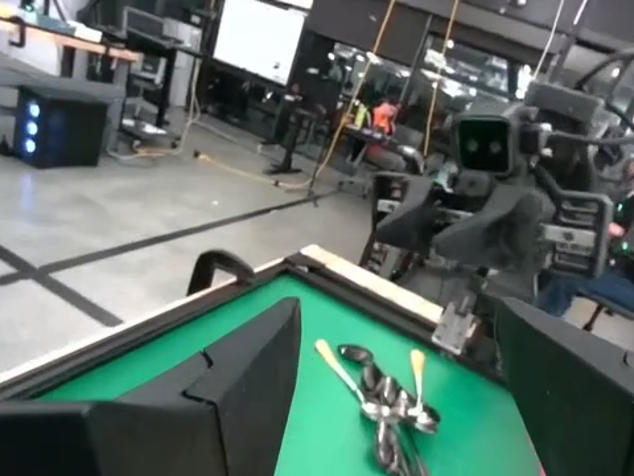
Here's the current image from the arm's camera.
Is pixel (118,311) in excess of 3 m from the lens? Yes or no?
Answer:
no
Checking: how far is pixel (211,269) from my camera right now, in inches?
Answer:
26.5
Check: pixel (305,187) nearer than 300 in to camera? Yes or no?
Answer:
yes
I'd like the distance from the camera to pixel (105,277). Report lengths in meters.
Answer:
2.042
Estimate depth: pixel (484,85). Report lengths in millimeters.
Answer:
4551
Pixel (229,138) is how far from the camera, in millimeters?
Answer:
5277
